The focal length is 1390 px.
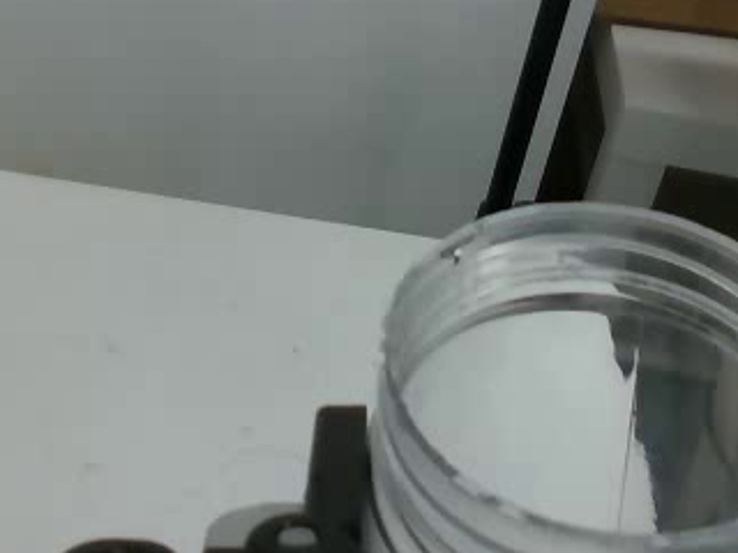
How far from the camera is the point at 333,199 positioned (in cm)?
129.4

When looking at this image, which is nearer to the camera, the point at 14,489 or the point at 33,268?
the point at 14,489

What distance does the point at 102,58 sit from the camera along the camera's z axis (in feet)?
3.935

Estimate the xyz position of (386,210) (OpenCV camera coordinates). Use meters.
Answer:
(0.016, -0.062, 1.305)

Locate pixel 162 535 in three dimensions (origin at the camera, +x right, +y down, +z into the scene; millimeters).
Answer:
(-90, 113, 602)

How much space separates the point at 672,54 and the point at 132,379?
0.781 m

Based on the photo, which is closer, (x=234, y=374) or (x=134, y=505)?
(x=134, y=505)

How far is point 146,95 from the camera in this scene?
1222 millimetres

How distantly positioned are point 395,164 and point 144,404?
642 mm

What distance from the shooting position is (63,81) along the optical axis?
1212mm

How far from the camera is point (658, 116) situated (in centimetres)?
120.8

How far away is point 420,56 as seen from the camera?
3.965 ft

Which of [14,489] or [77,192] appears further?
[77,192]

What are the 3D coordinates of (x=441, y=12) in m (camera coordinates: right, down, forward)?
(0.061, -0.223, 1.186)

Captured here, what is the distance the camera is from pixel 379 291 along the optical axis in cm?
77.2

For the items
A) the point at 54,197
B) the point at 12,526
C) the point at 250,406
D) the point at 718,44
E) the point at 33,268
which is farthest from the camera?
the point at 718,44

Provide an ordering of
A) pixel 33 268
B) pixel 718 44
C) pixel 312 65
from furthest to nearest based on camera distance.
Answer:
pixel 718 44, pixel 312 65, pixel 33 268

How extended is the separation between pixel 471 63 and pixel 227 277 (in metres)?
0.519

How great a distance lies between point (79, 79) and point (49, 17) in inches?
2.39

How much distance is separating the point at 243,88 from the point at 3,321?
1.840 ft

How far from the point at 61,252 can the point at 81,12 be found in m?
0.478

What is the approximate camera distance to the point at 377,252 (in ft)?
2.632

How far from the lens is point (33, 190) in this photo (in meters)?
0.793
